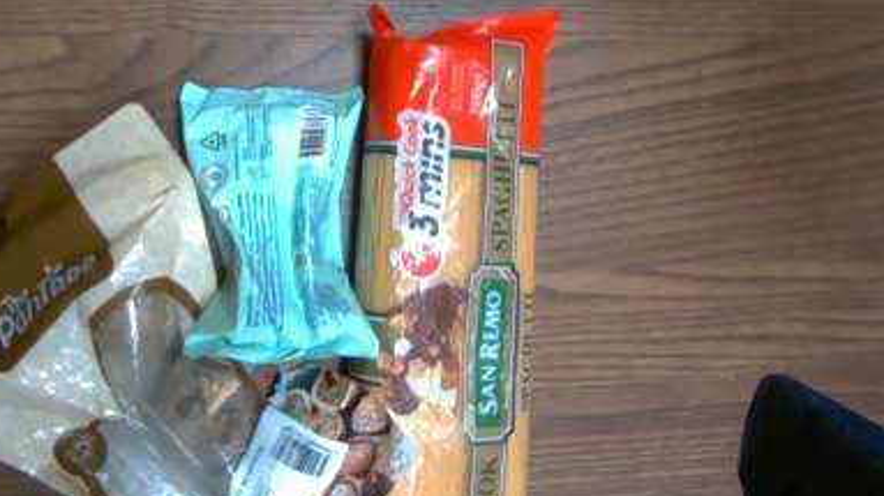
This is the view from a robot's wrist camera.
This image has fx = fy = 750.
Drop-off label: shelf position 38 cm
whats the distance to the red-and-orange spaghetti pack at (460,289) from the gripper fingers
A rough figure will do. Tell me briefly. 248 mm, roughly.
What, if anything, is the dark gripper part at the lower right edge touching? It doesn't appear to be holding or touching any of the items.
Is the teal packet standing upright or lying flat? The teal packet is lying flat.
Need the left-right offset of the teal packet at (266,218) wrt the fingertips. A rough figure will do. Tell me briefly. Should be 31 mm to the left.
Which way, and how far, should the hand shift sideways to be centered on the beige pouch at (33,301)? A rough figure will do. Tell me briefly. Should be 126 mm to the left.
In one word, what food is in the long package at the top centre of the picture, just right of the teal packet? Spaghetti
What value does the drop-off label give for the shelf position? The label gives a shelf position of 38 cm.
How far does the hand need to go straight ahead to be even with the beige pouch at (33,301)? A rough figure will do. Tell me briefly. 181 mm or so.
